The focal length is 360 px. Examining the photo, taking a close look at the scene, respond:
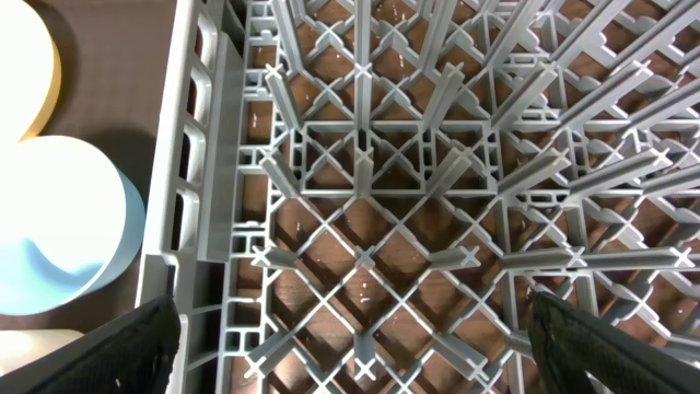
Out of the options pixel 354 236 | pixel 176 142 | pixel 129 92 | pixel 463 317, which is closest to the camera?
pixel 176 142

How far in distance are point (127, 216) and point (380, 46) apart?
229 mm

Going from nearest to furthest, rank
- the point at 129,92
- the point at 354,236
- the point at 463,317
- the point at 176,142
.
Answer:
the point at 176,142, the point at 463,317, the point at 354,236, the point at 129,92

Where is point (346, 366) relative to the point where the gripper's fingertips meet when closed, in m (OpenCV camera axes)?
(0.000, 0.086, 0.156)

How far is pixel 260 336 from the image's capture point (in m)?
0.243

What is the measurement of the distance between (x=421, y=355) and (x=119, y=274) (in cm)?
22.1

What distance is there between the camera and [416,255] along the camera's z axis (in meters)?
0.266

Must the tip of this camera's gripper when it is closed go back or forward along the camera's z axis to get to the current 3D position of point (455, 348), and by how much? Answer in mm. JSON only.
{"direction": "forward", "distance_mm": 123}

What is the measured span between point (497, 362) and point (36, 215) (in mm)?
355

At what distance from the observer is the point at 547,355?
0.087 meters

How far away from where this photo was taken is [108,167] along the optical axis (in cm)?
24.2

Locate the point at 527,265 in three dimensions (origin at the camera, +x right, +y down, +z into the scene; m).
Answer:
(0.115, 0.044, 0.224)

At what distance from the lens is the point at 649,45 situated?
259 millimetres

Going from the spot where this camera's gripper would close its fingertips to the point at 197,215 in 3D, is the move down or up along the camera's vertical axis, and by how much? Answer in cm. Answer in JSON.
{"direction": "up", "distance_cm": 2.3}

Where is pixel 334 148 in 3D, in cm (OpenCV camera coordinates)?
(-0.9, -3.6, 27.0)

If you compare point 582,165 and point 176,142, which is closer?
point 176,142

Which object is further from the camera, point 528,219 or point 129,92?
point 129,92

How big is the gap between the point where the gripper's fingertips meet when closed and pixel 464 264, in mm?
102

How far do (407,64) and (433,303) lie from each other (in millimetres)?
195

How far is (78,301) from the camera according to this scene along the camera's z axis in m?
0.268

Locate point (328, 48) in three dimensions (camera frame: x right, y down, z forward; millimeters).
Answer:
(-15, -126, 304)

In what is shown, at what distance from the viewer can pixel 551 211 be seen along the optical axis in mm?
263

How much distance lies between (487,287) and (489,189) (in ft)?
0.231

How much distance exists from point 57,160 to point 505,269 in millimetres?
332

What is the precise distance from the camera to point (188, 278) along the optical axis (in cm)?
20.5

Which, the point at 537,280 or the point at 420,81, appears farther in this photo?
the point at 420,81

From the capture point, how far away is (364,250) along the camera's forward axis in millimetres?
269
